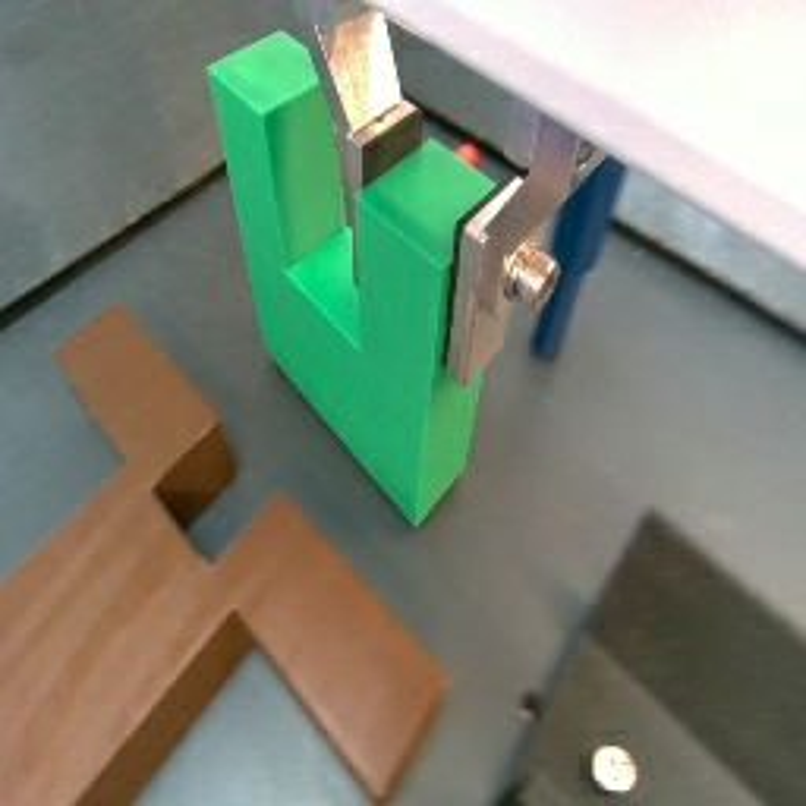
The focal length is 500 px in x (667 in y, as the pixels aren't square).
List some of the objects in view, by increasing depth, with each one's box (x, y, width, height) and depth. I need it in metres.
1. brown wooden block: [217, 497, 230, 300], 0.144 m
2. brown wooden block: [0, 491, 249, 315], 0.147 m
3. brown wooden block: [57, 305, 176, 221], 0.180 m
4. red object: [453, 142, 29, 28], 0.296 m

